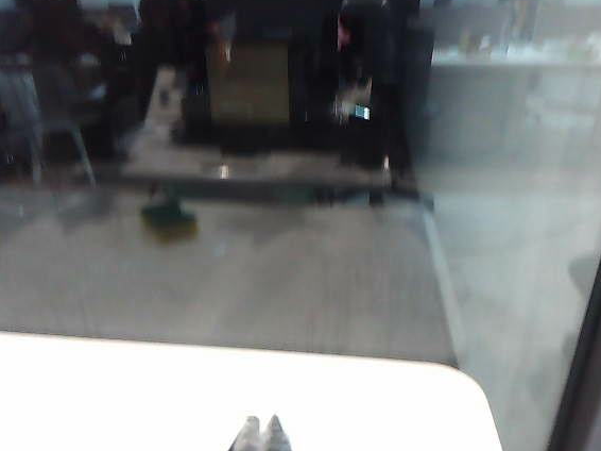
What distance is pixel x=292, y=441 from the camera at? 43.1 cm.
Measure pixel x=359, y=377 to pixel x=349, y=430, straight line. 7.3 cm.
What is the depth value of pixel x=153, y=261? 51.4 cm.
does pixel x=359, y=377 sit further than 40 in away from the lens No.
